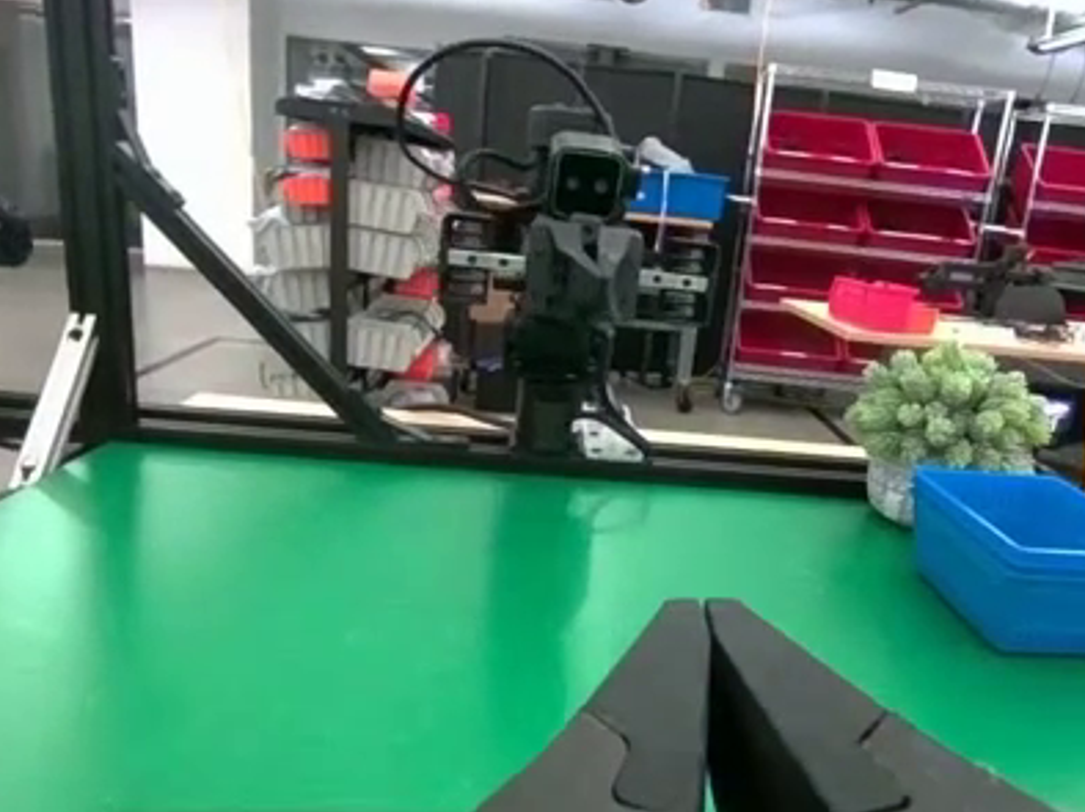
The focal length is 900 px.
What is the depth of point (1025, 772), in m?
0.414
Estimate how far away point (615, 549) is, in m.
0.624
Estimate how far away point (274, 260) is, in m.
2.697
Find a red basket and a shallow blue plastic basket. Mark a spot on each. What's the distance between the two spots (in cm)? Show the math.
Red basket: pixel (819, 144), depth ~ 446.5 cm
Shallow blue plastic basket: pixel (1058, 576), depth ~ 50.3 cm
Gap in the image plane ~ 191.7 cm
Depth gap = 446.5 - 50.3 = 396.2 cm
Straight-line distance = sqrt(gap in the image plane**2 + depth gap**2) = sqrt(191.7**2 + 396.2**2) = 440.1 cm
